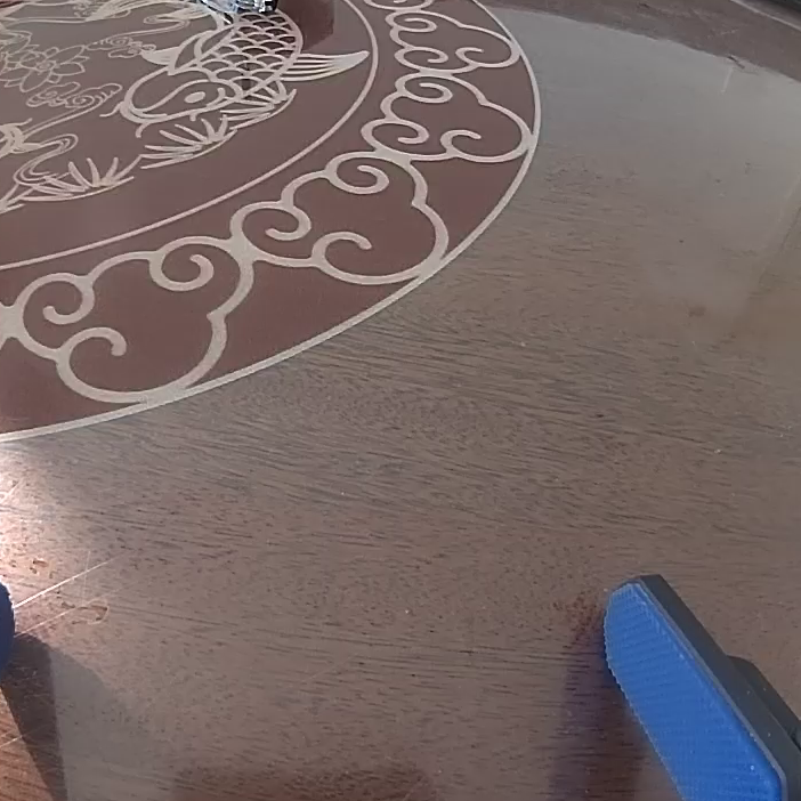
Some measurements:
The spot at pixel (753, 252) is 0 cm above the table.
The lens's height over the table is 11 cm.
